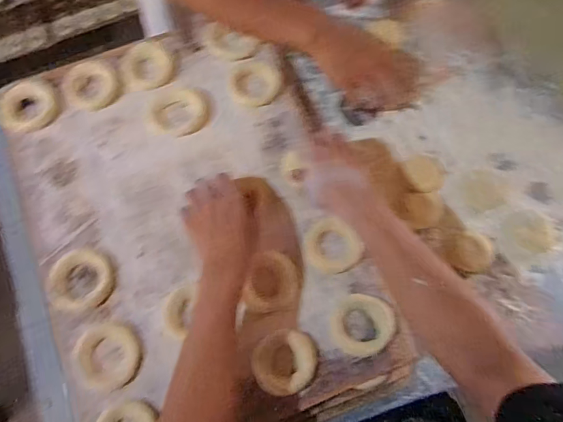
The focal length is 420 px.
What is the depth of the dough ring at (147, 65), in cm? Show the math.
Opposite edges: (120, 65), (174, 65)
Physical size ~ 8.5 cm
Size in pixels = 174 - 120 = 54 px
Depth = focal length * physical size / size in pixels = 420 * 8.5 / 54 = 66.1 cm
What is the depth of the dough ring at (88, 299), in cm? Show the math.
Opposite edges: (46, 279), (115, 279)
Physical size ~ 9.3 cm
Size in pixels = 115 - 46 = 69 px
Depth = focal length * physical size / size in pixels = 420 * 9.3 / 69 = 56.6 cm
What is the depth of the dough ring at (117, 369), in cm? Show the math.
Opposite edges: (71, 356), (142, 356)
Physical size ~ 8.9 cm
Size in pixels = 142 - 71 = 71 px
Depth = focal length * physical size / size in pixels = 420 * 8.9 / 71 = 52.6 cm
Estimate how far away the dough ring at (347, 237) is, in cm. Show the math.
Opposite edges: (303, 246), (363, 246)
Physical size ~ 8.2 cm
Size in pixels = 363 - 303 = 60 px
Depth = focal length * physical size / size in pixels = 420 * 8.2 / 60 = 57.4 cm
